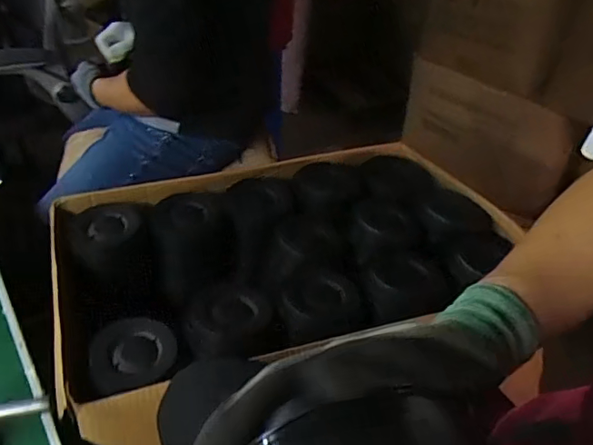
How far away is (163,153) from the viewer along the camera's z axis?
104.9cm

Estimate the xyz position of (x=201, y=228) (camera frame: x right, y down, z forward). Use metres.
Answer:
(-0.156, 0.010, 0.823)

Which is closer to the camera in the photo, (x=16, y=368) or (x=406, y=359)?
(x=406, y=359)

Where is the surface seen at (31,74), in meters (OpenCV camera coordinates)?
(-0.800, -0.449, 1.482)

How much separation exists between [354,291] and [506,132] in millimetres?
1189

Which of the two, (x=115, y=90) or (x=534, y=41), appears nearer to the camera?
(x=115, y=90)

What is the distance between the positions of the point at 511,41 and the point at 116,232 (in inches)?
51.60

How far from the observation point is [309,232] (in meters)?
0.85

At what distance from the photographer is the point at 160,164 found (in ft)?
3.50

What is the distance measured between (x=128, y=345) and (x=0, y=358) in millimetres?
154

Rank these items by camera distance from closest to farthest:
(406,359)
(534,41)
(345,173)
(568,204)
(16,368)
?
(406,359) < (568,204) < (16,368) < (345,173) < (534,41)

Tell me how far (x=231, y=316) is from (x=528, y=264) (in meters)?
0.44

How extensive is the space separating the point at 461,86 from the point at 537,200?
44.8cm

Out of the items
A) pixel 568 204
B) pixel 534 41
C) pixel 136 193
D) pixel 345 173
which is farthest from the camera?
pixel 534 41

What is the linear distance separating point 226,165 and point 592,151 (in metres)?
0.82

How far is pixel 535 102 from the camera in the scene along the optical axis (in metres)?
1.68

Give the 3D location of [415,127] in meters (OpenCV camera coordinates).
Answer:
(0.443, -0.356, 1.950)

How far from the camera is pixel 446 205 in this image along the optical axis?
91.3cm

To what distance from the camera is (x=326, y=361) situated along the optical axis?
22.6 cm

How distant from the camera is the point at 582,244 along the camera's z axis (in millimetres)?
340

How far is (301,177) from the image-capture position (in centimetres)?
95.4

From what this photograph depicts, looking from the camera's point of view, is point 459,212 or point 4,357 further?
point 459,212

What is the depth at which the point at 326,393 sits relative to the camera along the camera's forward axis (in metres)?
0.22
